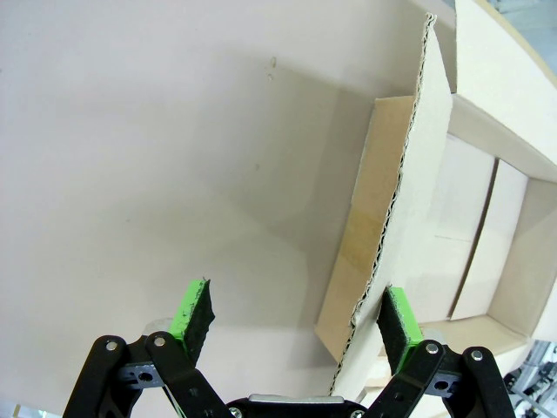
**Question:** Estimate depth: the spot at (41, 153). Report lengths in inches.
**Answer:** 8.2

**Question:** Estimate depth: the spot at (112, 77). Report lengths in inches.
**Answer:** 8.4

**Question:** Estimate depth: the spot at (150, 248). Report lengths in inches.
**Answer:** 10.1

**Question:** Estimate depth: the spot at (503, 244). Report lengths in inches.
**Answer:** 16.1

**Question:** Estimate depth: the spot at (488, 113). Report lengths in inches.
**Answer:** 8.0

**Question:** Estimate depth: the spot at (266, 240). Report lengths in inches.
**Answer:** 11.3

